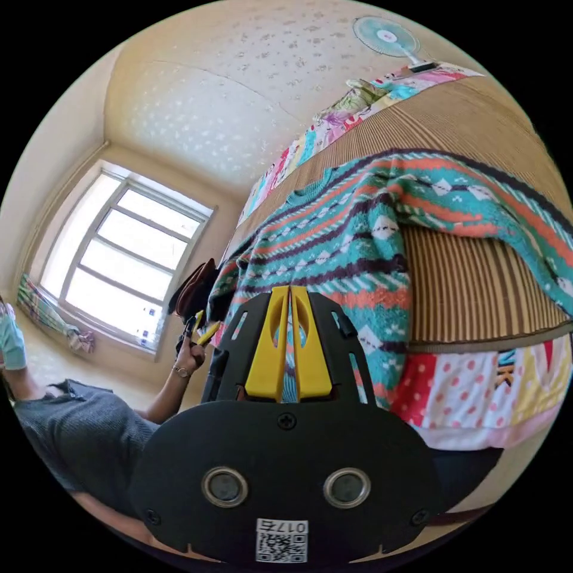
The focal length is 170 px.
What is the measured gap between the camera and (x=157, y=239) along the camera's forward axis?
60.66 inches

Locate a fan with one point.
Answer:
[385,36]

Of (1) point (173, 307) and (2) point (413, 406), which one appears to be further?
(1) point (173, 307)

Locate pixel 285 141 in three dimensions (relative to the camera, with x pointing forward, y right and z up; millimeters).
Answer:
(1141, -17, 1347)

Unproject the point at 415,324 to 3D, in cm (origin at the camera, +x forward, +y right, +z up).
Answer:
(16.3, 15.1, -3.8)

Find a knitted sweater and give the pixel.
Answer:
(358, 239)

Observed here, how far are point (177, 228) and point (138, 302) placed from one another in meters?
0.970

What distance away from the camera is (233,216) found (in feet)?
6.236

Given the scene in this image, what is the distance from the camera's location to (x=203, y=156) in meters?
1.340

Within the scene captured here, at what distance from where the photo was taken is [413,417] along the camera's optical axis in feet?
0.403

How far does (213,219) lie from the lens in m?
1.782

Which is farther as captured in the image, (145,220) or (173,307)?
(145,220)

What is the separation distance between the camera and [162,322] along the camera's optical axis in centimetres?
141.1

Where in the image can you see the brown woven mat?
(477, 286)

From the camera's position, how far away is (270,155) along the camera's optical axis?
4.299 ft

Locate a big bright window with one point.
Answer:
[125,256]

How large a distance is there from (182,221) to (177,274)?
0.720m

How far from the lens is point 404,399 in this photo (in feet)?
0.449

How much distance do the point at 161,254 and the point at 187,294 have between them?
119.5 centimetres

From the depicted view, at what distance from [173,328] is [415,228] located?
1.864 m

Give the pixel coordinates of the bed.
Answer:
(477,394)
